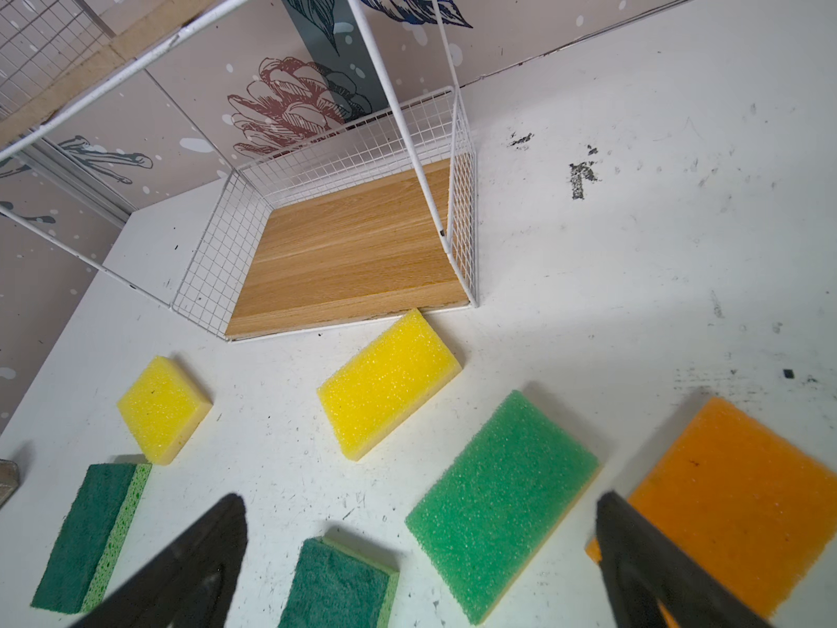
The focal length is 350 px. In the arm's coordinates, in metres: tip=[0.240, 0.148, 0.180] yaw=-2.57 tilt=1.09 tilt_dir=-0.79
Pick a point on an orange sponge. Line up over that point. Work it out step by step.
Orange sponge: at (748, 504)
Where the gripper would land: (509, 535)
Offset right in the picture ≈ 0.127 m
Offset up in the picture ≈ 0.010 m
Picture right, in the arm's axes = (cos(yaw), sin(yaw)) = (cos(-2.57), sin(-2.57)) = (-0.841, -0.541)
Picture up, in the arm's axes = (-sin(yaw), cos(yaw)) = (0.541, -0.841)
Move = offset right × picture right + offset up × picture up = 0.127 × (-0.841, -0.541) + 0.010 × (0.541, -0.841) = (-0.101, -0.077) m
Target = tip + move = (0.240, 0.148) + (-0.101, -0.077) = (0.139, 0.071) m
Length of the move = √((-0.101)² + (-0.077)²) = 0.127 m
Already lined up (within 0.02 m)? 0.127 ≥ 0.02, so no
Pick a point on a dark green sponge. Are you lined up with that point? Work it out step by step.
Dark green sponge: at (344, 587)
Where the gripper would land: (509, 535)
Offset right in the picture ≈ -0.111 m
Offset up in the picture ≈ -0.025 m
Picture right, in the arm's axes = (cos(yaw), sin(yaw)) = (cos(-2.57), sin(-2.57)) = (-0.841, -0.541)
Picture up, in the arm's axes = (-sin(yaw), cos(yaw)) = (0.541, -0.841)
Move = offset right × picture right + offset up × picture up = -0.111 × (-0.841, -0.541) + (-0.025) × (0.541, -0.841) = (0.080, 0.081) m
Target = tip + move = (0.240, 0.148) + (0.080, 0.081) = (0.320, 0.229) m
Length of the move = √(0.080² + 0.081²) = 0.114 m
Lined up (within 0.02 m)? 0.114 ≥ 0.02, so no
